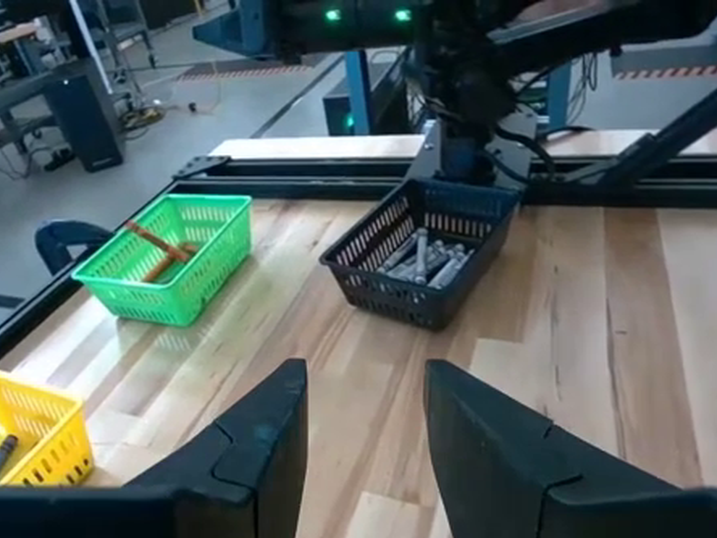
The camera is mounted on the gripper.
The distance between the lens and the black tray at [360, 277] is 40.3 cm.
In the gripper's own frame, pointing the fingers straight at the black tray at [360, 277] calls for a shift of 1.7 cm right and 6.9 cm down.
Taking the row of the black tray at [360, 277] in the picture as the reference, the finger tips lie below it.
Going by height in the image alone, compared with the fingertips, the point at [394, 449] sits lower.
